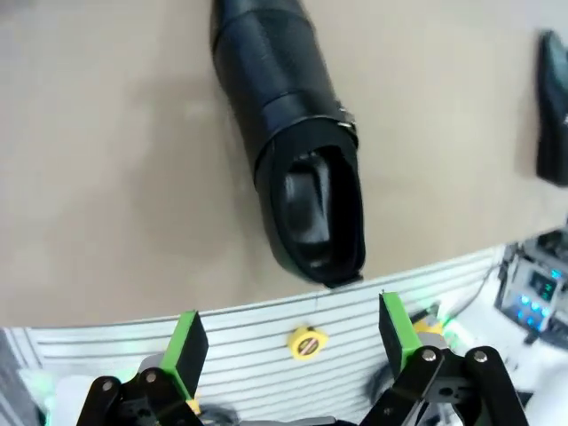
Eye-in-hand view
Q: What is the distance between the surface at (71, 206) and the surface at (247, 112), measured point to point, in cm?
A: Somewhere around 16.6 centimeters.
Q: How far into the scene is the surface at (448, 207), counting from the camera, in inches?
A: It's roughly 14.7 inches from the lens.
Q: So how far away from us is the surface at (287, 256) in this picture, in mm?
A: It's 214 millimeters away.
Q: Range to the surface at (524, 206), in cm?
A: The surface at (524, 206) sits about 44.9 centimeters away.
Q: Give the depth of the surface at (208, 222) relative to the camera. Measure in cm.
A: The camera is 27.5 centimeters from the surface at (208, 222).
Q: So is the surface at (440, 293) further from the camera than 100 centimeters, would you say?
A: No.
